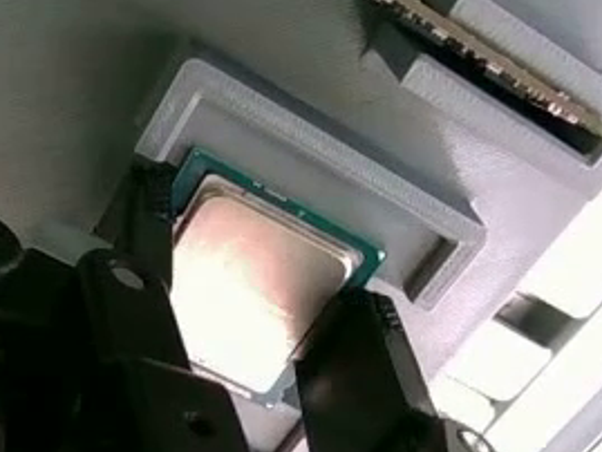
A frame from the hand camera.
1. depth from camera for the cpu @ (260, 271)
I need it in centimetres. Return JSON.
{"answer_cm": 14.9}
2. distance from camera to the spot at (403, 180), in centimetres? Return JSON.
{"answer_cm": 14.7}
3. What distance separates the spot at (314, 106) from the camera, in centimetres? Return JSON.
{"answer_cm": 15.2}
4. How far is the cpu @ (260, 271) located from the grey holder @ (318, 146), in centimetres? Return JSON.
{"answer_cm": 2.3}
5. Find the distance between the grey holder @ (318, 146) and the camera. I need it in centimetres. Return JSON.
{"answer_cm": 14.3}
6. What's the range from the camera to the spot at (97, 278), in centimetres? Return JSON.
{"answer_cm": 11.3}
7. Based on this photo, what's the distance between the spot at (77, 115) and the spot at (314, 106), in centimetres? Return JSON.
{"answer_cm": 4.0}
